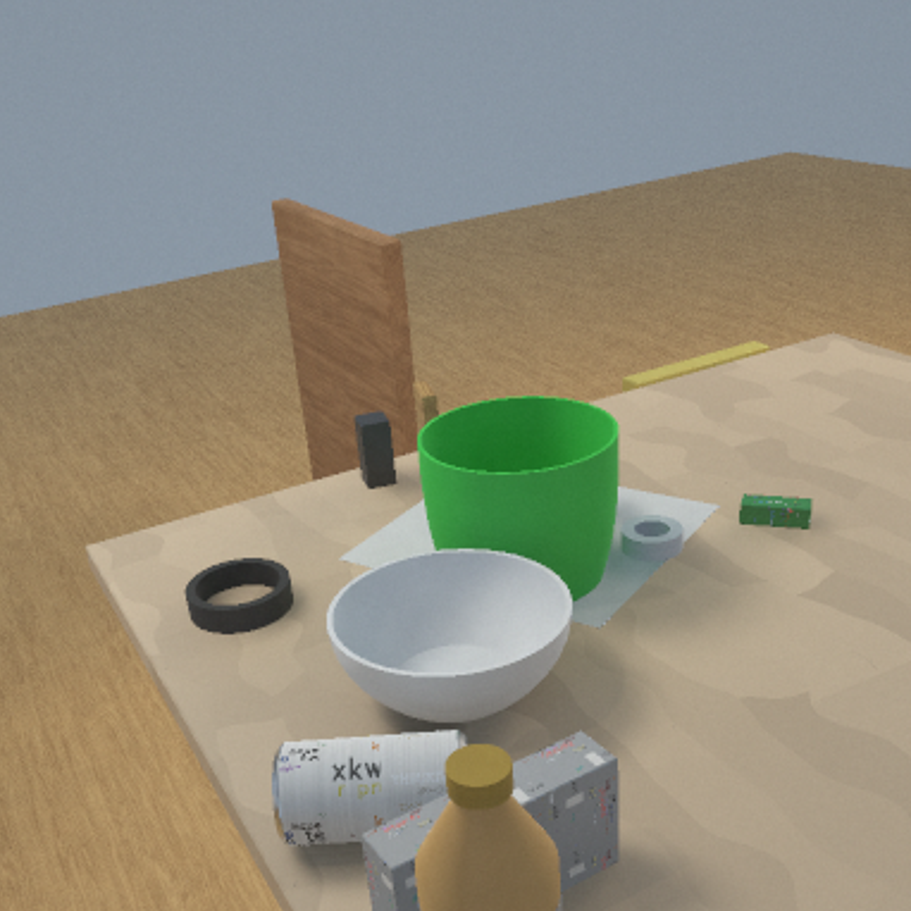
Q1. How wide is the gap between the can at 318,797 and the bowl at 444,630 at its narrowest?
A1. 0.038 metres

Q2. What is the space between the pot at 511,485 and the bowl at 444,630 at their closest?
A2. 0.008 metres

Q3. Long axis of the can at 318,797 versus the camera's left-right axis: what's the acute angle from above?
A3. 1°

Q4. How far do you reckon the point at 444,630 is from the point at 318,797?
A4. 0.260 metres

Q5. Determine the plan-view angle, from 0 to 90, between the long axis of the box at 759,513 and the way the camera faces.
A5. 69°

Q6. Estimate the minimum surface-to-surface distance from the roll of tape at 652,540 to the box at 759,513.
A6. 0.065 metres

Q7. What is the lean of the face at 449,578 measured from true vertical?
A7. 19°

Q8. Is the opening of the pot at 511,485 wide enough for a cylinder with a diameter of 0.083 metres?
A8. yes

